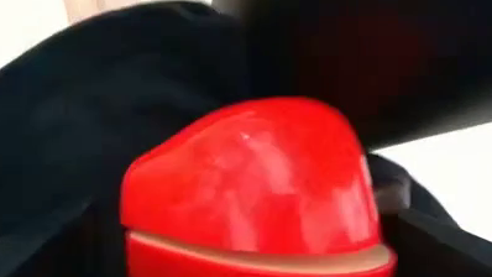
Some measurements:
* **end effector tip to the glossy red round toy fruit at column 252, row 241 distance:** 32 millimeters
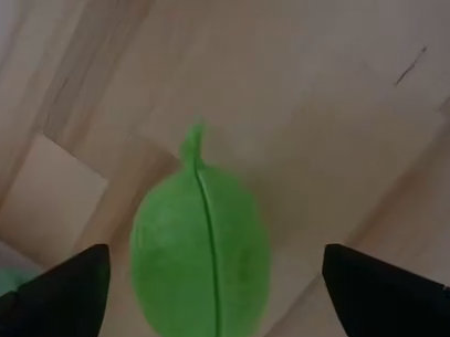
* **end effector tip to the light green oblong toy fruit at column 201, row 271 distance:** 10 millimeters
